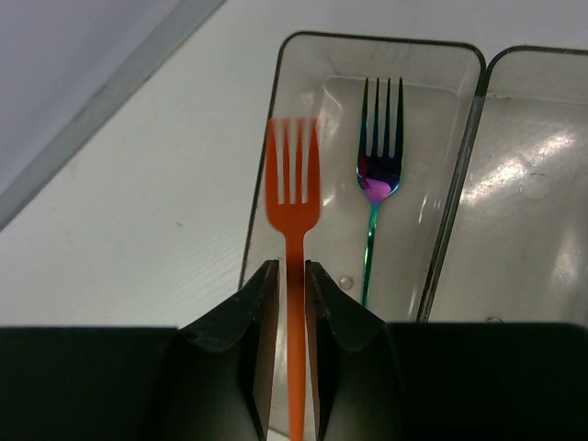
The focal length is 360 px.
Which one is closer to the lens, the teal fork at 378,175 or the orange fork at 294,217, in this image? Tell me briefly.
The orange fork is closer.
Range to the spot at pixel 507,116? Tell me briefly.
The depth is 0.176 metres.
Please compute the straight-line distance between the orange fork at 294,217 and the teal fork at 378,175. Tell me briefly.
I get 0.069 metres.
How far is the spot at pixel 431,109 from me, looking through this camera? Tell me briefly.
0.184 metres from the camera.
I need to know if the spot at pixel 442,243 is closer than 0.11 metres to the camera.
Nope.
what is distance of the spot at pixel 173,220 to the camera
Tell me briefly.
Close to 0.245 metres.
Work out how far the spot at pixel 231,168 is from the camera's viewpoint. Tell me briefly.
It's roughly 0.228 metres from the lens.
